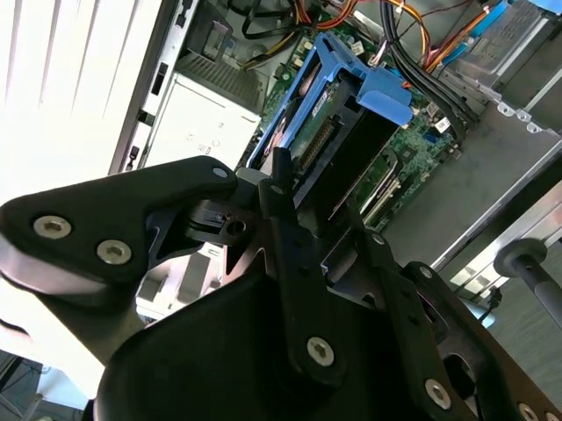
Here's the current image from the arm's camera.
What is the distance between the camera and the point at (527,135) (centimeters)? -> The point at (527,135) sits about 34.2 cm away.
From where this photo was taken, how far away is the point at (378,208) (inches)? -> 19.7 in.
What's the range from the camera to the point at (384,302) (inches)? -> Around 3.6 in.
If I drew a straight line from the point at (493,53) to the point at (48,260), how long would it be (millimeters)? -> approx 364 mm
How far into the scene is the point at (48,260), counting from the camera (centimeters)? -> It's roughly 6.1 cm from the lens.
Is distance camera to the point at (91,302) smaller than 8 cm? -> yes
